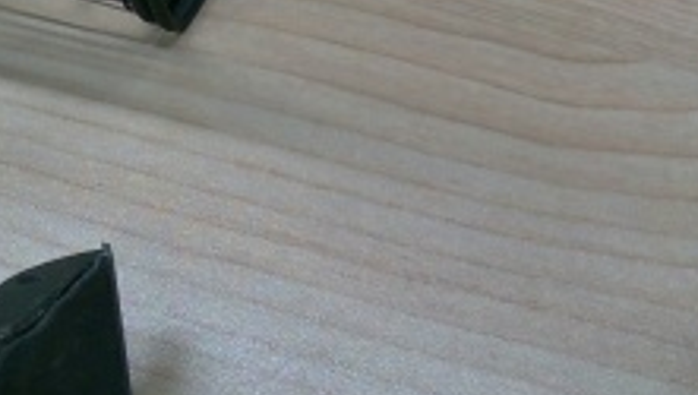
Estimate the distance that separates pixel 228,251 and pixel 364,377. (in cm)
2.9 cm
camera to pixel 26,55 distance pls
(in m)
0.128 m
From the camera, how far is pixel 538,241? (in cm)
10.5 cm
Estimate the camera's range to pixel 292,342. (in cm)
9.9 cm
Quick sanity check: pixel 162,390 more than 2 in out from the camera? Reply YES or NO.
YES
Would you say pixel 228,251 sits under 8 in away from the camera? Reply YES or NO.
YES
